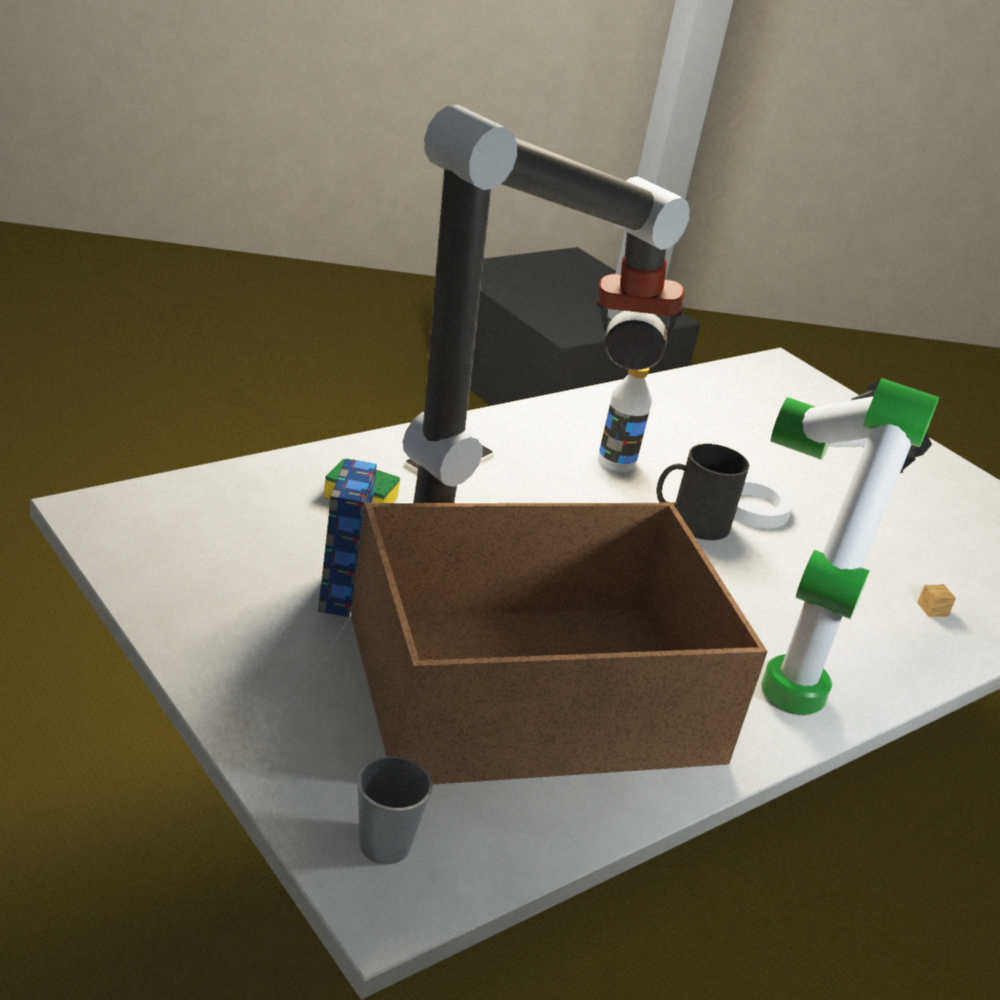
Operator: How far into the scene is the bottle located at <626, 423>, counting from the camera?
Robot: 2.03 meters
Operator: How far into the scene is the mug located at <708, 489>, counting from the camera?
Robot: 1.90 meters
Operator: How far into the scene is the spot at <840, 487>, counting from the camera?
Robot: 2.15 meters
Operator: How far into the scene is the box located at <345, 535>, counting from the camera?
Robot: 1.59 meters
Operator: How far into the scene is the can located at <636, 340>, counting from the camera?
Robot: 1.82 meters
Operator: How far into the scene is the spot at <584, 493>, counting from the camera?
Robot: 2.00 meters
